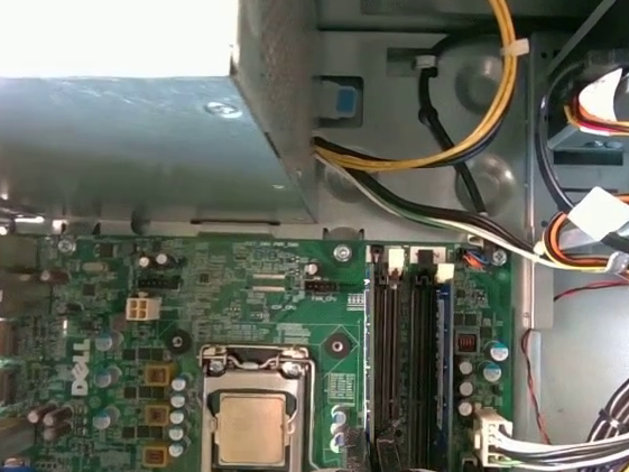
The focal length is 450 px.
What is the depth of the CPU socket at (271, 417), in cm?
20.4
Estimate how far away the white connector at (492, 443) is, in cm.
18.2
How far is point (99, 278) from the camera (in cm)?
21.2
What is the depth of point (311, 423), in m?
0.203
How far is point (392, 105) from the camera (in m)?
0.224
